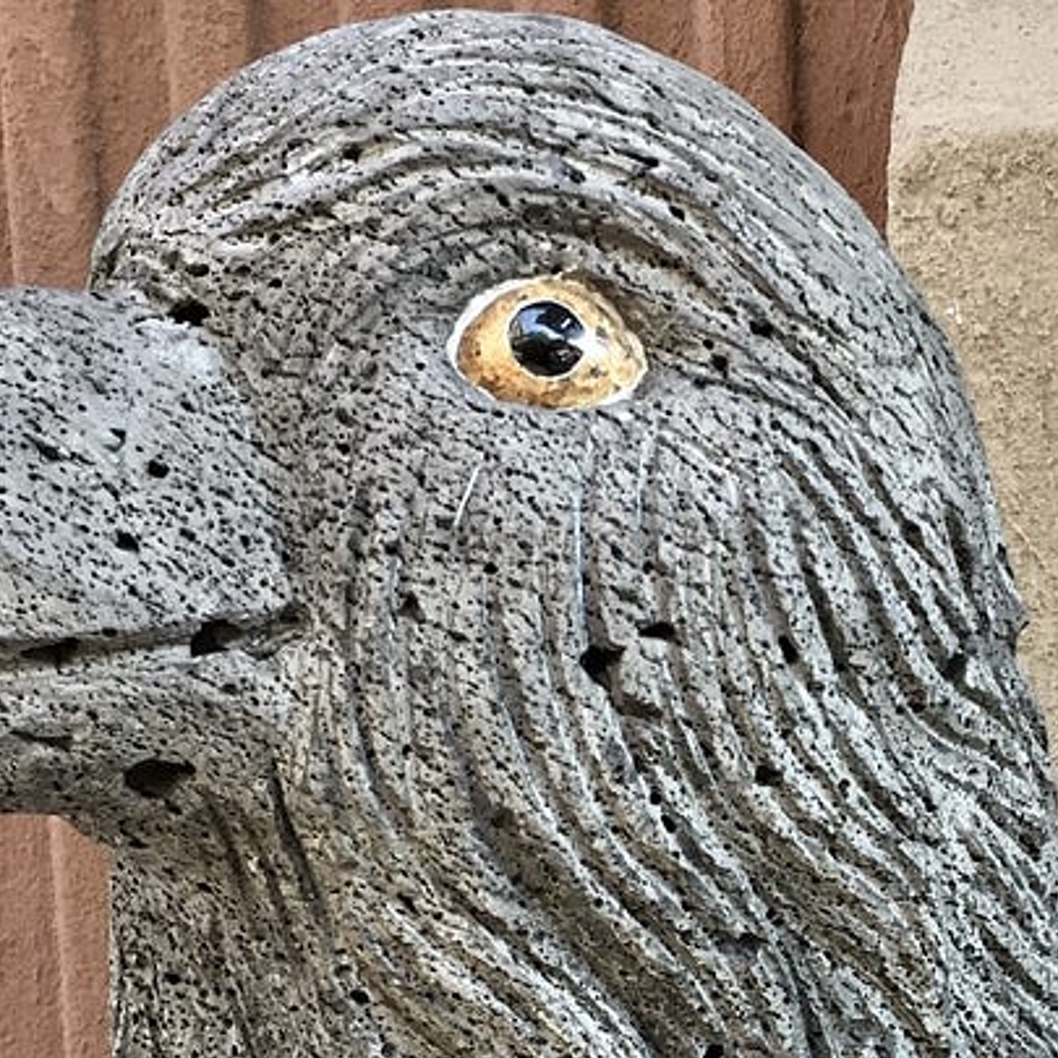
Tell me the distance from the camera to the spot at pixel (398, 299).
67 centimetres.
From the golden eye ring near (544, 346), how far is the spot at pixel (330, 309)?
7 centimetres.
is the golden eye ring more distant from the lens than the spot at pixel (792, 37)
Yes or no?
No.
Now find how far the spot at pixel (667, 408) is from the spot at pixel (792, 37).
74 centimetres.
